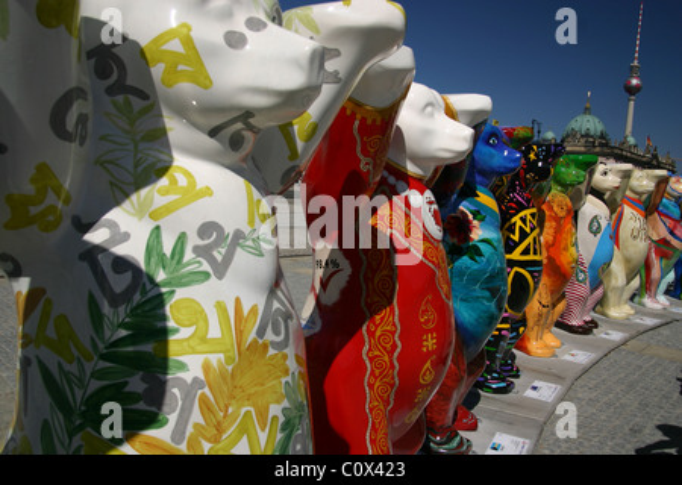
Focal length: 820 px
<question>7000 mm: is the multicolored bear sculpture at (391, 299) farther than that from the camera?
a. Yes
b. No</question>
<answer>b. No</answer>
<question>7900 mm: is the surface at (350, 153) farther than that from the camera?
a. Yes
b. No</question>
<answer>b. No</answer>
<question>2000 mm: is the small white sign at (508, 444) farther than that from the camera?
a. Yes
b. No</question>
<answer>a. Yes</answer>
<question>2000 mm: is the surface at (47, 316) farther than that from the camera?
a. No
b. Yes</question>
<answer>b. Yes</answer>
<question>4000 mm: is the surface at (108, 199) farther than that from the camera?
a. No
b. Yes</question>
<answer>a. No</answer>
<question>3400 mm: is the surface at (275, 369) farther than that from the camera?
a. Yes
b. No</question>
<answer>b. No</answer>
